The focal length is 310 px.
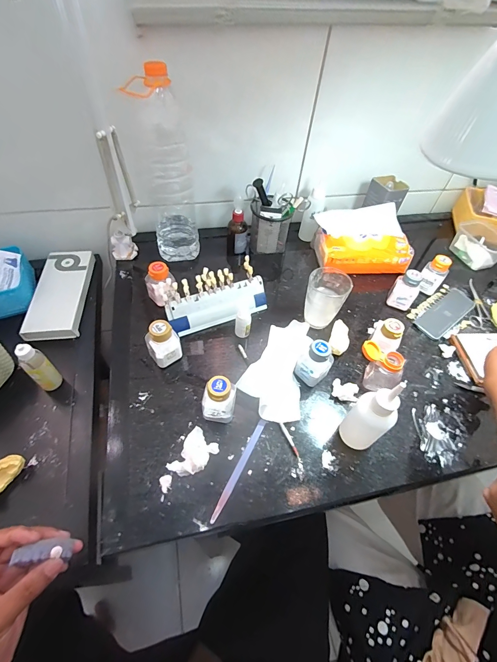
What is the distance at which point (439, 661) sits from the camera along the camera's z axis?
1.503ft

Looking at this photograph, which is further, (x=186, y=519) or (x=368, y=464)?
(x=368, y=464)

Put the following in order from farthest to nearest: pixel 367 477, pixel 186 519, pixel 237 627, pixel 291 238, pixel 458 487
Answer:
pixel 291 238, pixel 458 487, pixel 237 627, pixel 367 477, pixel 186 519

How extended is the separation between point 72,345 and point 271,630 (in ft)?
1.838

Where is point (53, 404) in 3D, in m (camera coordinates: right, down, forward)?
(-0.315, 0.119, 0.504)

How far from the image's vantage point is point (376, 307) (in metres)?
0.584

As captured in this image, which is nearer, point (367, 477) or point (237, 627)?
point (367, 477)

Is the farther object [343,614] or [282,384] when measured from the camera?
[343,614]

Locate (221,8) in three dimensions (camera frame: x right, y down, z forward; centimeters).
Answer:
(-3.7, -44.0, 42.5)

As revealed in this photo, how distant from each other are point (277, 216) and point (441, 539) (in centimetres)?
69.7

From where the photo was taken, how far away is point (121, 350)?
1.657 feet

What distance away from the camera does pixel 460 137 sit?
276 mm

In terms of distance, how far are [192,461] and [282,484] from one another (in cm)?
11.5

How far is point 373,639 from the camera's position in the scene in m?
0.495

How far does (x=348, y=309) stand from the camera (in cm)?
58.0

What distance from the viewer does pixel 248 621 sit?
1.522 feet

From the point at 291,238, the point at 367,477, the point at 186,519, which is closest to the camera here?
the point at 186,519

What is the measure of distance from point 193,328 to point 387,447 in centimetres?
33.9

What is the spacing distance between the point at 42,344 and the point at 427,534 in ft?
2.705

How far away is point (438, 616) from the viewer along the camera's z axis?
1.610 ft

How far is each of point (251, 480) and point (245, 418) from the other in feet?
0.266

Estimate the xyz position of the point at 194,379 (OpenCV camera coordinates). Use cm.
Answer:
(-8.2, 7.4, 47.2)

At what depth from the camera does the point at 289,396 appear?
45.3cm
